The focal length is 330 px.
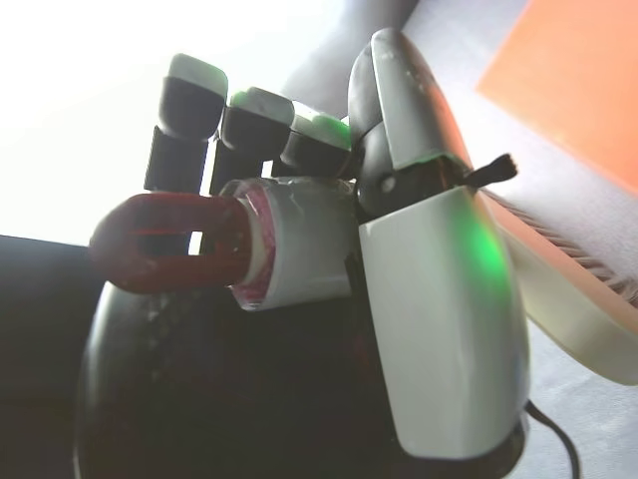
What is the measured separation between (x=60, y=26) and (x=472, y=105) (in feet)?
1.60

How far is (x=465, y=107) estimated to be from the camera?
32.3 centimetres

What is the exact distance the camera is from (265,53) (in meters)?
0.46

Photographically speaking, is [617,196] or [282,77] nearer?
[617,196]

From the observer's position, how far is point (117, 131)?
47.6 cm

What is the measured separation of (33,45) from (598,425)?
0.67 meters

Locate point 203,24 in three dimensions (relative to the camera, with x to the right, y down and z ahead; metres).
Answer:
(-0.164, -0.307, 0.422)

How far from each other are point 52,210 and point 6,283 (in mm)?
133

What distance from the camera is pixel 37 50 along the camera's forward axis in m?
0.39

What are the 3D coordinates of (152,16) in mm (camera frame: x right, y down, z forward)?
(-223, -307, 404)

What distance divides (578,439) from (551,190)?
17.0 centimetres

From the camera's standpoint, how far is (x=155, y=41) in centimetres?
42.1

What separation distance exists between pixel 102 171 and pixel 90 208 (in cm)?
6.9

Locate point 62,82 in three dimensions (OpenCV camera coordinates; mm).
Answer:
(-353, -236, 423)

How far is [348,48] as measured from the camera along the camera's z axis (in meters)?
0.46

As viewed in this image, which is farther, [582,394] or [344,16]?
[344,16]

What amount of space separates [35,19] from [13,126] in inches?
5.81

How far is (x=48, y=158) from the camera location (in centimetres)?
47.4

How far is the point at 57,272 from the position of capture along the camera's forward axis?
46.4 cm

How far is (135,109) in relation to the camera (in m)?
0.47

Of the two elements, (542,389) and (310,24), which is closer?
(542,389)
